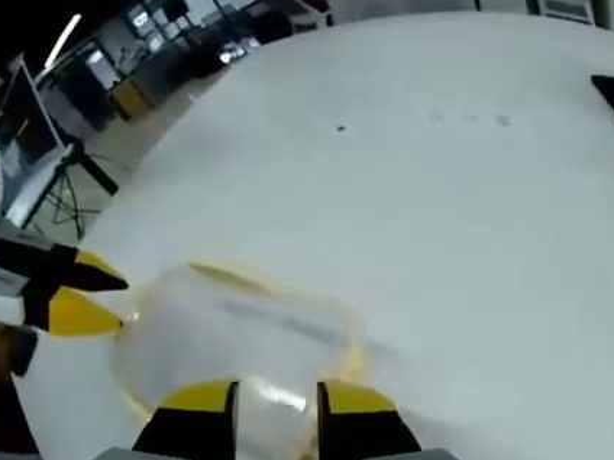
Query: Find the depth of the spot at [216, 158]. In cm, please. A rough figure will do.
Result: about 47 cm
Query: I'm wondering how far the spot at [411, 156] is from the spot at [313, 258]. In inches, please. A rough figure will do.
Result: about 6 in
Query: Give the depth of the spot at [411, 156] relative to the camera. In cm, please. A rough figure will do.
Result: about 31 cm
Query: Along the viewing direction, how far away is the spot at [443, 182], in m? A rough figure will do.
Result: about 0.27 m
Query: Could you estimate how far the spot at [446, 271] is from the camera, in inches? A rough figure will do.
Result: about 9 in
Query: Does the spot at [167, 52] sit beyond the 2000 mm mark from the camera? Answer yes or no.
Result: yes
